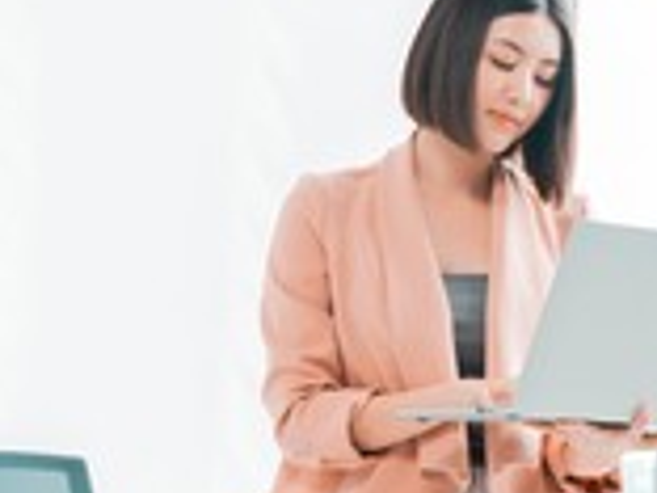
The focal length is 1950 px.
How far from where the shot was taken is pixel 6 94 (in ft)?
14.8

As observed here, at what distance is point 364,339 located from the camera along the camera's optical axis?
7.01 feet

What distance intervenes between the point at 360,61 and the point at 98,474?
4.40 ft

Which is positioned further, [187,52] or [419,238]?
[187,52]

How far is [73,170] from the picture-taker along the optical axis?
182 inches

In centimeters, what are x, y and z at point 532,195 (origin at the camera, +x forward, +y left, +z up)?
(226, -24, 6)

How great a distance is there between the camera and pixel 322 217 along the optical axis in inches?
86.6

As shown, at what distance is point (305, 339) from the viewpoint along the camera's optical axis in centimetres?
216

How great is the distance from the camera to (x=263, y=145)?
16.5 ft

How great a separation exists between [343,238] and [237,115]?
2836mm

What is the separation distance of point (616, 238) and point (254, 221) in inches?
124

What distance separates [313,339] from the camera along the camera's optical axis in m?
2.16

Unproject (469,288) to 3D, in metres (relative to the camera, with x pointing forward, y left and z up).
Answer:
(2.17, -0.16, -0.05)

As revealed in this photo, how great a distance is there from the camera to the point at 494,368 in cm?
212

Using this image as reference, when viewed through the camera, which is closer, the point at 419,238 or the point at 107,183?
the point at 419,238

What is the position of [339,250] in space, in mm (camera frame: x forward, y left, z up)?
(2173, -12, -5)

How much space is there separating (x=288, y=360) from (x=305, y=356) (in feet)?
0.08

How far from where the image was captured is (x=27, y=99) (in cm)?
456

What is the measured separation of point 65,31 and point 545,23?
261 cm

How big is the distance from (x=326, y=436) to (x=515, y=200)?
1.21 feet
